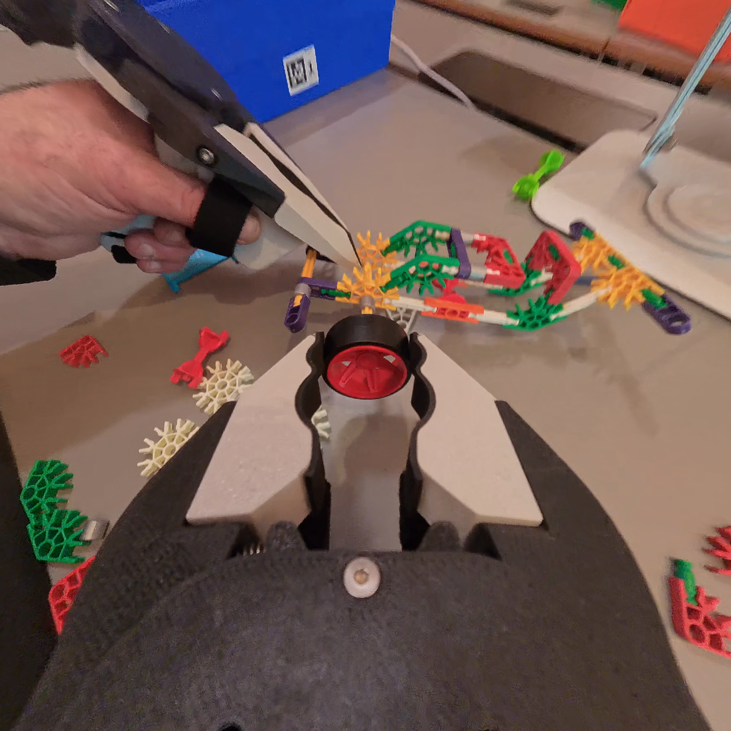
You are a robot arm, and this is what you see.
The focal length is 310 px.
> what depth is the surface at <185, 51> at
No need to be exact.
Close to 0.16 m.
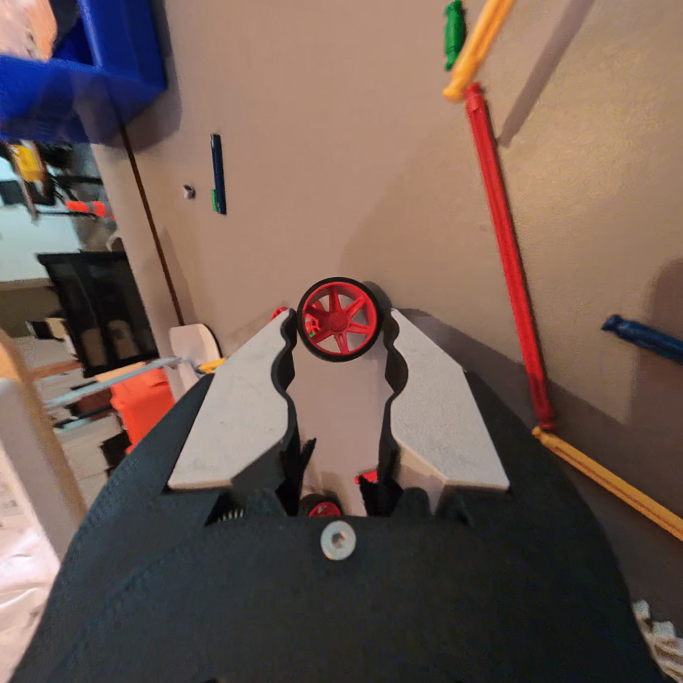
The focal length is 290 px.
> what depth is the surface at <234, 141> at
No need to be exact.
Close to 0.20 m.
